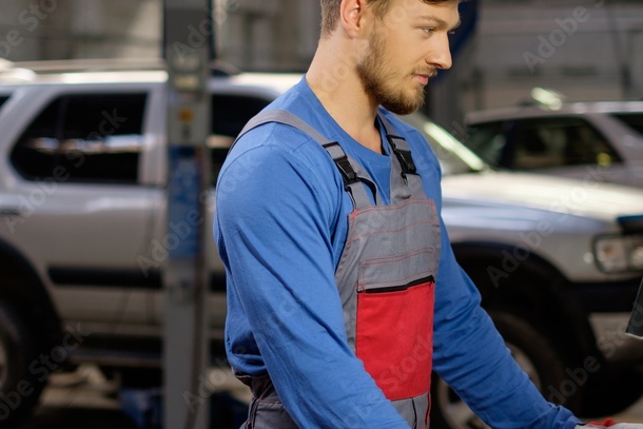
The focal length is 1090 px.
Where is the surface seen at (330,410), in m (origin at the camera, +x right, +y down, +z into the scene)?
(0.01, 0.30, 1.65)

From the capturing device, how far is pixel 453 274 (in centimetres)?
214

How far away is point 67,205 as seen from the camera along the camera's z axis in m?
5.68

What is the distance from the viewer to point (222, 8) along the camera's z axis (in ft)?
56.1

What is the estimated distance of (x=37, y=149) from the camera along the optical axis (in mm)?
5874

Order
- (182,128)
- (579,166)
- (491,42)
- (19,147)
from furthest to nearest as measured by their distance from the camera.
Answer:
(491,42)
(579,166)
(19,147)
(182,128)

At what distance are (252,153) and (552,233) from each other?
3.59m

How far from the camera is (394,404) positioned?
190 cm

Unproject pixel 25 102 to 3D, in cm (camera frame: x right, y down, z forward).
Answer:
(-163, -61, 597)

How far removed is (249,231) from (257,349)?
0.27 meters

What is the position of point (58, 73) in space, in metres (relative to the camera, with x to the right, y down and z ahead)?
(-1.58, -0.85, 6.54)

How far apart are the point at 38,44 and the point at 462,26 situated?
6.83m

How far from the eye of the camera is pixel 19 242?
18.8 ft

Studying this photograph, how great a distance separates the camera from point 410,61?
72.8 inches

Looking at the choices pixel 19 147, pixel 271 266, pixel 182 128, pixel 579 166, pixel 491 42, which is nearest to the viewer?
pixel 271 266

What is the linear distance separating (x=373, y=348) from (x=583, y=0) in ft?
40.4

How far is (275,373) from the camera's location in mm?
1702

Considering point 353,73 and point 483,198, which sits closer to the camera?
point 353,73

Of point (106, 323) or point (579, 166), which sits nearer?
point (106, 323)

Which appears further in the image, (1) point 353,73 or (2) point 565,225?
(2) point 565,225

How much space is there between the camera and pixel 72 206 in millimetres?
5669

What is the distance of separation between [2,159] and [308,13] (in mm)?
14099

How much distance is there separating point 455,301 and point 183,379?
3.14m
